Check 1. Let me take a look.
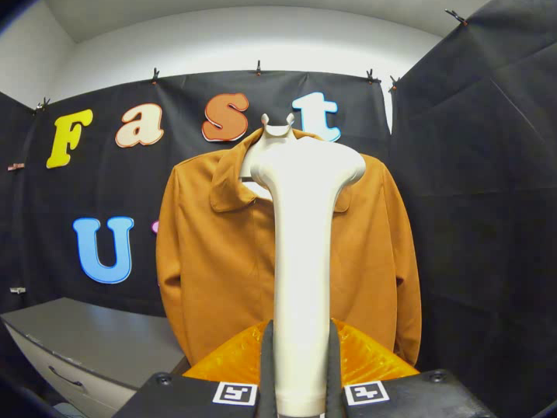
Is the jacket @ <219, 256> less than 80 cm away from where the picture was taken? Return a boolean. true
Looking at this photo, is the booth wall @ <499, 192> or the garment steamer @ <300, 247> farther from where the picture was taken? the booth wall
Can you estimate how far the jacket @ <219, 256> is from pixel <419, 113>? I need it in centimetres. about 103.8 cm
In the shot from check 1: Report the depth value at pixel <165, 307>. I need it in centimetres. about 38.8 cm
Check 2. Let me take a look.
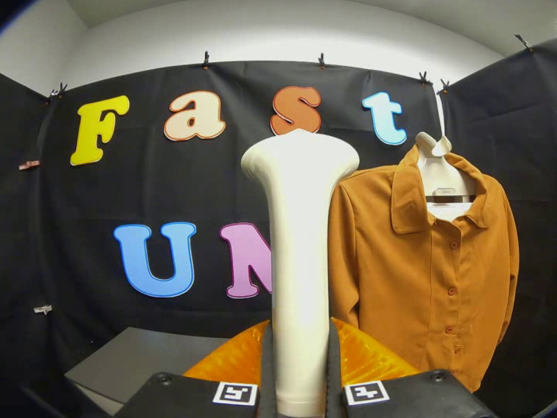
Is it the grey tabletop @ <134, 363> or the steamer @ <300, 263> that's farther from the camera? the grey tabletop
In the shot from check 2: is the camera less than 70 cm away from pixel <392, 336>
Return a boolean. true
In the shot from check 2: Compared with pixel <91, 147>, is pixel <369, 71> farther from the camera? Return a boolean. true
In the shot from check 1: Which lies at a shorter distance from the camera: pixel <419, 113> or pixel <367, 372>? pixel <367, 372>
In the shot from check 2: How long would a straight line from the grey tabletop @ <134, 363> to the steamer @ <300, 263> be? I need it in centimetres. about 53.5 cm
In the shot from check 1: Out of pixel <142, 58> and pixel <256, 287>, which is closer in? pixel <256, 287>
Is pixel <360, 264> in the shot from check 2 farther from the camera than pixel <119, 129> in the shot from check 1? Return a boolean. false
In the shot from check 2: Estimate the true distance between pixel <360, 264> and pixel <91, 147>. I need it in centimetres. about 105.7 cm
